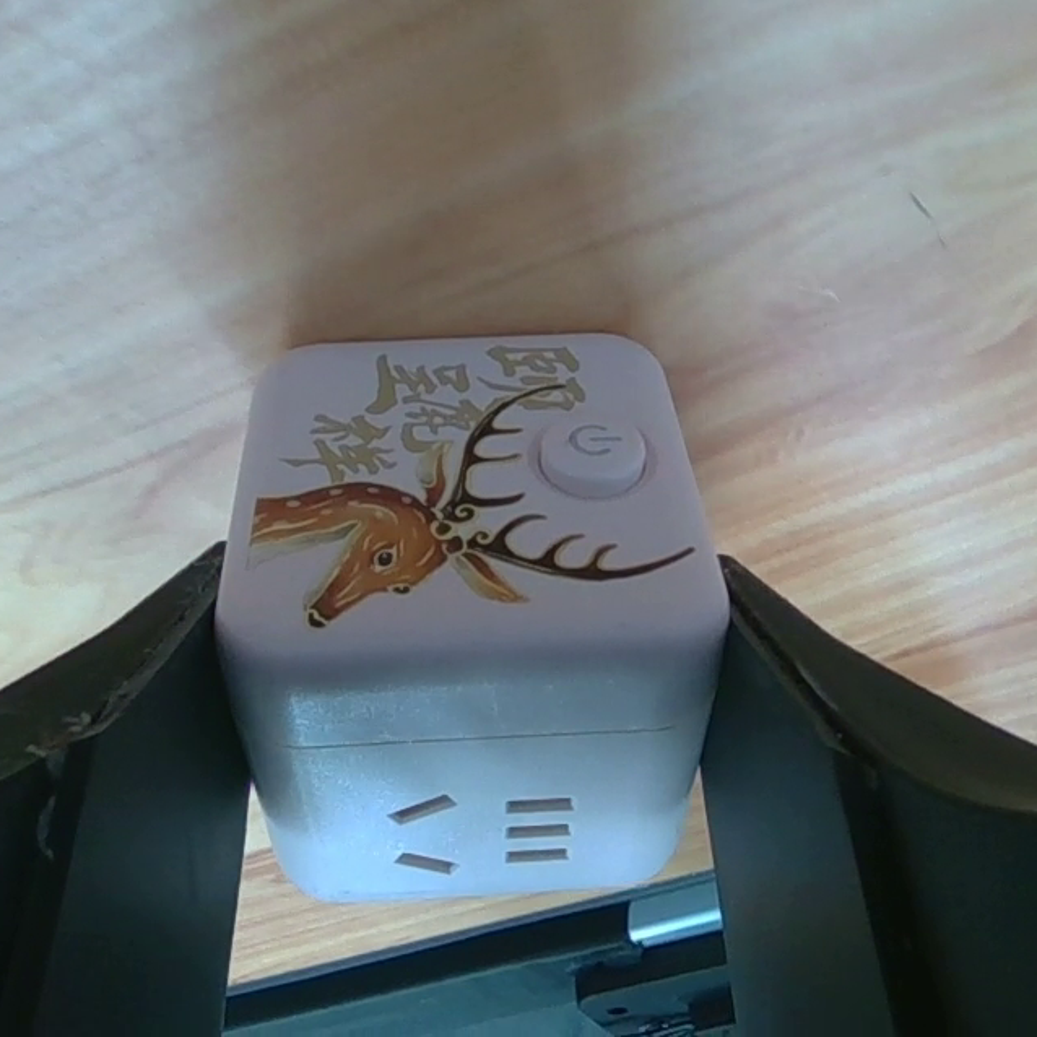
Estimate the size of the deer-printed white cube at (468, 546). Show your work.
Real size ≈ 7.2 cm
Endpoints: (459, 340), (485, 892)
Size in the image = √((485 − 459)² + (892 − 340)²) = 553 px
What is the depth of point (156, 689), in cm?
9.6
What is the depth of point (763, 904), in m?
0.097
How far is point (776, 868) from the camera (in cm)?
9.1
